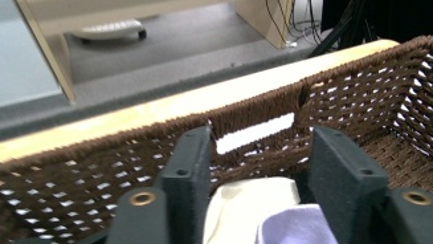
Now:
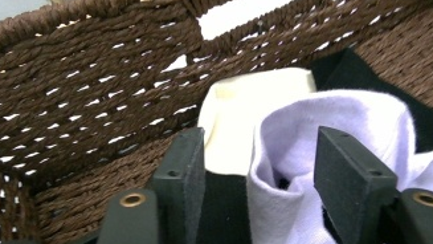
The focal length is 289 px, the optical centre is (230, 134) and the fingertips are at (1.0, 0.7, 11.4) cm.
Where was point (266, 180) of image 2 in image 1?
out of view
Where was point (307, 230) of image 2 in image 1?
out of view
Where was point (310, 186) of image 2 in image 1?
out of view
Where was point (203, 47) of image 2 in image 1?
[216, 159]
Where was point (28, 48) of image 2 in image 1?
[100, 157]
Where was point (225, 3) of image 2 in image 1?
[236, 132]
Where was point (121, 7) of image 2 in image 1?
[168, 133]
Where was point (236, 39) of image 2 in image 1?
[240, 154]
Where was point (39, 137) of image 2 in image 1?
[78, 219]
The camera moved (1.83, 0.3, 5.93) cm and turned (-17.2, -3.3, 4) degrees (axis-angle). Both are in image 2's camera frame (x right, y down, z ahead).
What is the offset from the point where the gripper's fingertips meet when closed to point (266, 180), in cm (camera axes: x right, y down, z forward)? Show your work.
Same point in image 1: out of view, so can't triangulate
Depth ≈ 11.9 cm
Right of the camera = (x - centre x) · depth / focal length = (266 - 230) · 11.9 / 289 = 1.5 cm
Down from the camera = (y - centre y) · depth / focal length = (180 - 134) · 11.9 / 289 = 1.9 cm
From the fingertips = (right, down, depth) - fingertips = (1.5, 1.9, 11.9) - (1.0, 0.7, 11.4) = (0.5, 1.2, 0.5) cm
If I closed now, would that point be between the fingertips? maybe
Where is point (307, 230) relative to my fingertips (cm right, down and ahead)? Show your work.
Same point in image 1: out of view, so can't triangulate
Depth ≈ 13.7 cm
Right of the camera = (x - centre x) · depth / focal length = (307 - 230) · 13.7 / 289 = 3.7 cm
Down from the camera = (y - centre y) · depth / focal length = (230 - 134) · 13.7 / 289 = 4.6 cm
From the fingertips = (right, down, depth) - fingertips = (3.7, 4.6, 13.7) - (1.0, 0.7, 11.4) = (2.7, 3.9, 2.3) cm
If I closed now, would that point be between the fingertips? no
